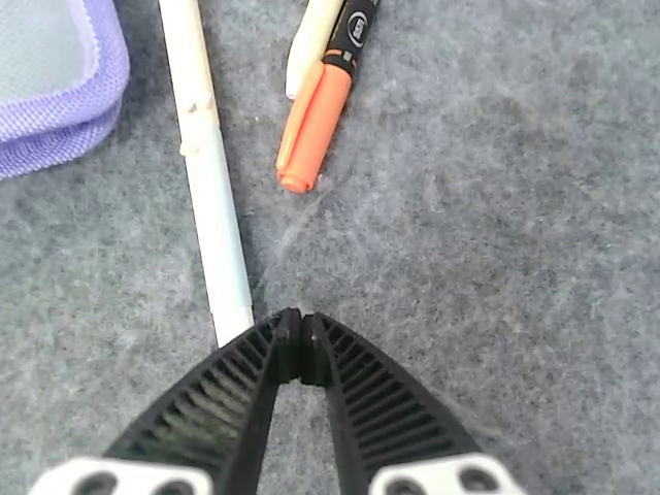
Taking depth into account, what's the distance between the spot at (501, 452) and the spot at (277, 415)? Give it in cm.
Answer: 6.5 cm.
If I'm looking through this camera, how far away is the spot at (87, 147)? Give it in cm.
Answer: 14.1 cm.
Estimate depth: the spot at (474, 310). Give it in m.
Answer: 0.140 m.
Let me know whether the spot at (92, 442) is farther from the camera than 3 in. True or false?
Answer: True.
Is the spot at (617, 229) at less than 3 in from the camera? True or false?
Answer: False.
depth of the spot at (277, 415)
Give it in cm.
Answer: 13.5 cm.
